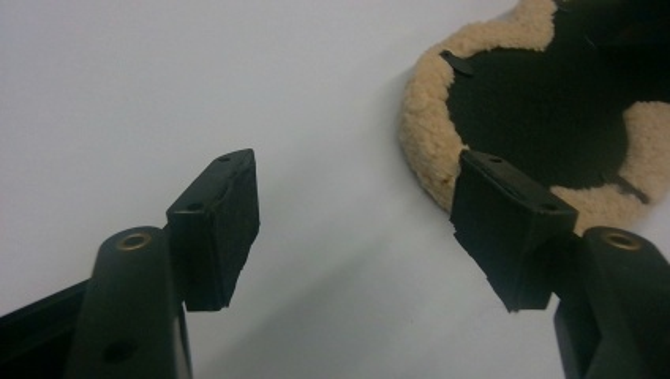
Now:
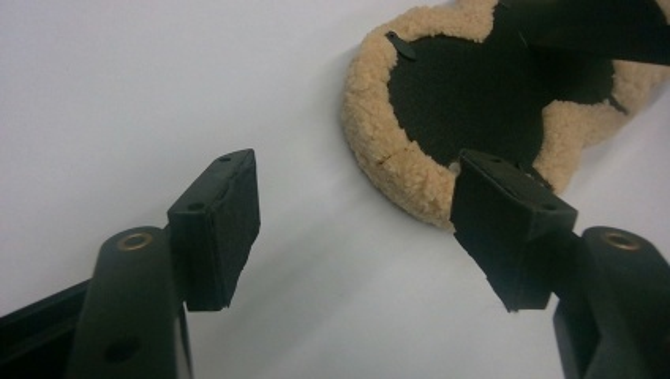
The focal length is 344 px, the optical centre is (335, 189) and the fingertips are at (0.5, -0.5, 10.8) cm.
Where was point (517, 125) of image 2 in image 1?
[594, 132]
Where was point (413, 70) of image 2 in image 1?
[471, 85]
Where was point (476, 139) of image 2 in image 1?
[548, 150]
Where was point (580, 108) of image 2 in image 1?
[668, 107]
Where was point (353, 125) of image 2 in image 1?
[413, 145]
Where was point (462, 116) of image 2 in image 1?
[529, 127]
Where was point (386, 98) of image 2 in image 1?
[446, 116]
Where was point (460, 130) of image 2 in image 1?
[529, 141]
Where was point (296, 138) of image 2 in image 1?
[356, 162]
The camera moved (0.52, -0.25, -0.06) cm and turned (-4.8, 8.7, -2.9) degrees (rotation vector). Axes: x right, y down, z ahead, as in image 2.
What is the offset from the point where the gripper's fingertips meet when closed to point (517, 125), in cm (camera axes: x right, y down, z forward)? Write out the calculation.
In image 1: (594, 132)
Lens distortion: small
With the camera's turn undone = (594, 132) rotated by (4.8, -8.7, 2.9) degrees = (526, 120)
Shift in x = 526 - 517 = 9 px, too small to triangulate
Estimated depth ≈ 18.4 cm
Right of the camera = (x - centre x) * depth / focal length = (517 - 335) * 18.4 / 344 = 9.7 cm
Down from the camera = (y - centre y) * depth / focal length = (125 - 189) * 18.4 / 344 = -3.4 cm
From the fingertips = (right, down, depth) - fingertips = (9.7, -3.4, 18.4) - (0.5, -0.5, 10.8) = (9.2, -2.9, 7.6) cm
Between the fingers? no
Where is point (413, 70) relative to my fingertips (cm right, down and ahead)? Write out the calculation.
In image 1: (471, 85)
Lens distortion: small
With the camera's turn undone = (471, 85) rotated by (4.8, -8.7, 2.9) degrees = (422, 64)
Shift in x = 422 - 413 = 9 px, too small to triangulate
Estimated depth ≈ 18.2 cm
Right of the camera = (x - centre x) * depth / focal length = (413 - 335) * 18.2 / 344 = 4.1 cm
Down from the camera = (y - centre y) * depth / focal length = (70 - 189) * 18.2 / 344 = -6.3 cm
From the fingertips = (right, down, depth) - fingertips = (4.1, -6.3, 18.2) - (0.5, -0.5, 10.8) = (3.6, -5.8, 7.4) cm
Between the fingers? no
